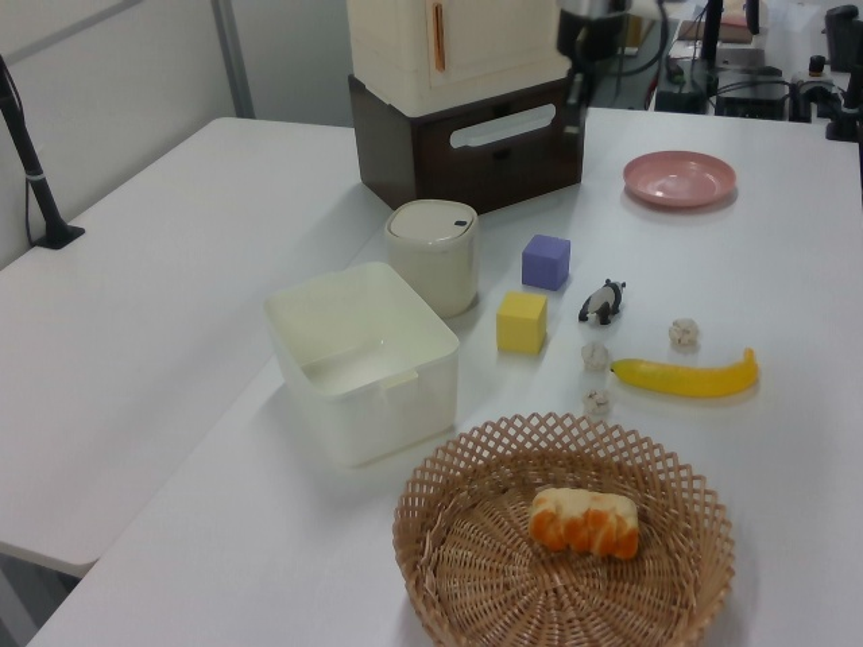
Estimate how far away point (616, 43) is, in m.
0.964
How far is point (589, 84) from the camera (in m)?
0.997
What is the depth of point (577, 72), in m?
0.973
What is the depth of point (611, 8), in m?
0.916
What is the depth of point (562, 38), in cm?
96.3
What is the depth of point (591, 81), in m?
0.994
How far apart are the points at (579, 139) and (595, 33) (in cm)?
15.5
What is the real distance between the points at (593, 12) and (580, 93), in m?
0.105
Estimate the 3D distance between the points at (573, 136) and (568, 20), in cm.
15.6
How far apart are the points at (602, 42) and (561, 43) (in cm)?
4.8
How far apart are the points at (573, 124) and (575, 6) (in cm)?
16.1
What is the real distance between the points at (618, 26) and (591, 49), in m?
0.039
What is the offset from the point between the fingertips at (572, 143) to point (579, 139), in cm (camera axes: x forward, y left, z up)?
-1.4, -0.6, 0.2
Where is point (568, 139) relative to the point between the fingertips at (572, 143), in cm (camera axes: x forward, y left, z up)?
-1.7, 0.8, 0.1
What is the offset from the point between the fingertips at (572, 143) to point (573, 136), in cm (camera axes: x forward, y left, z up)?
-2.2, 0.2, 0.4
